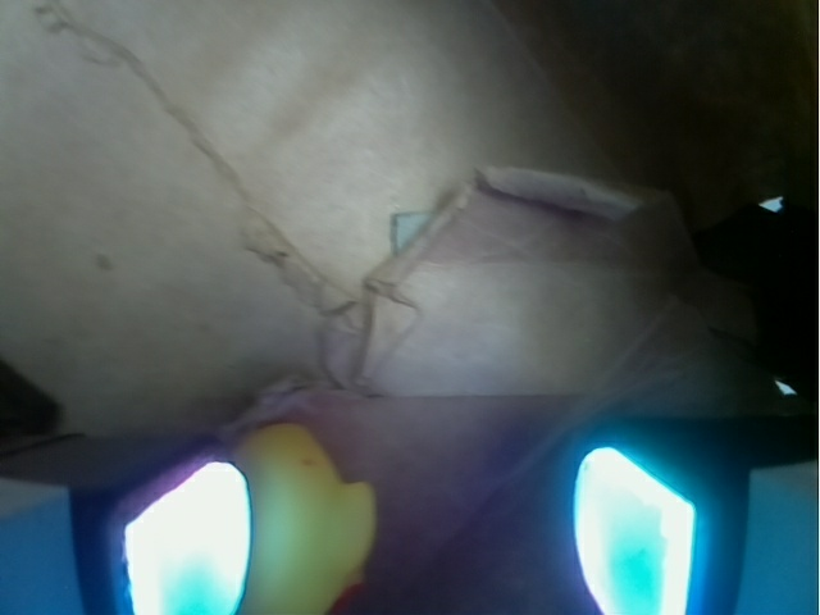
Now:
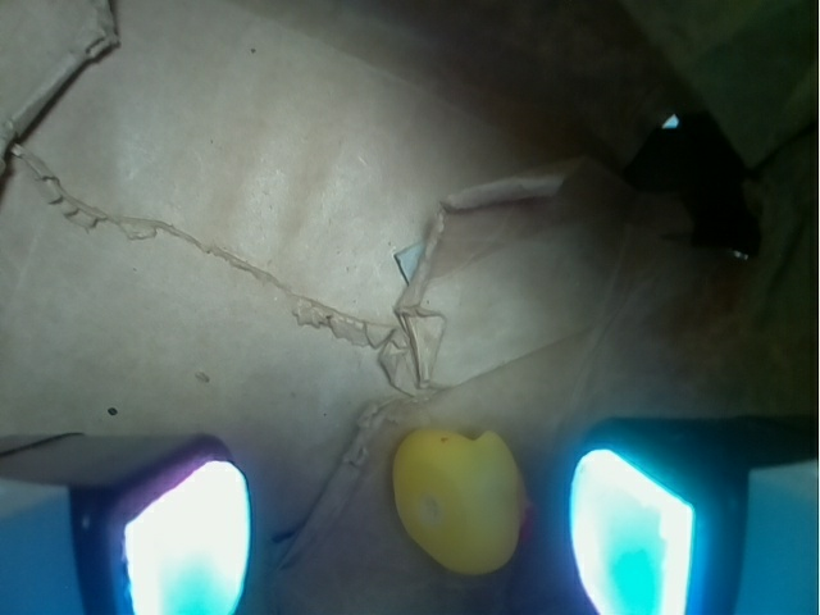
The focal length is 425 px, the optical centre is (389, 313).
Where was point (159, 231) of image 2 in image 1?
[122, 62]
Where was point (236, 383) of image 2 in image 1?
[139, 286]
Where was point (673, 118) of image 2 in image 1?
[776, 201]
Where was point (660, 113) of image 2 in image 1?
[766, 189]
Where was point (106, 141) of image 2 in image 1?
out of view
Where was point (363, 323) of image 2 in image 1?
[321, 279]
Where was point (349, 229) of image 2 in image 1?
[352, 160]
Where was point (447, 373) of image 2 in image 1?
[394, 379]
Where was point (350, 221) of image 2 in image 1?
[358, 149]
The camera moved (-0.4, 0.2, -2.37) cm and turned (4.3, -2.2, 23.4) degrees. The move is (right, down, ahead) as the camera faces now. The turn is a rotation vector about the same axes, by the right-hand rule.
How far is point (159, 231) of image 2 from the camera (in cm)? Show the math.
In image 1: (122, 62)
Lens distortion: too large to triangulate
Estimated depth ≈ 10.3 cm
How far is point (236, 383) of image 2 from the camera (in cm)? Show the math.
In image 1: (139, 286)
Lens distortion: small
With the camera's turn undone = (139, 286) rotated by (-4.3, 2.2, -23.4) degrees = (174, 414)
Shift in x = 174 − 236 = -62 px
Pixels from centre = 174 − 389 = -215 px
Depth = (focal length × move right − pixels from centre × move ahead) ÷ shift = (425 × (-0.4) − (-215) × (-2.37)) ÷ (-62) = (-170 − 509.55) ÷ (-62) = -679.55 ÷ (-62) = 11.0 cm
